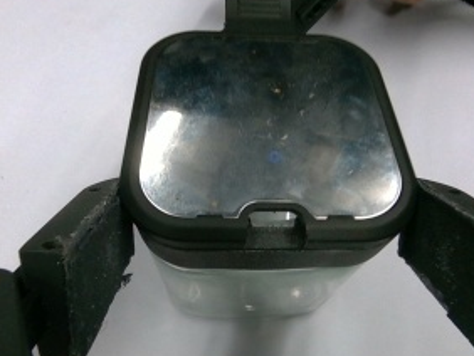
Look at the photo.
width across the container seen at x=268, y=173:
2.6 inches
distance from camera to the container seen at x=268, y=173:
3.1 inches
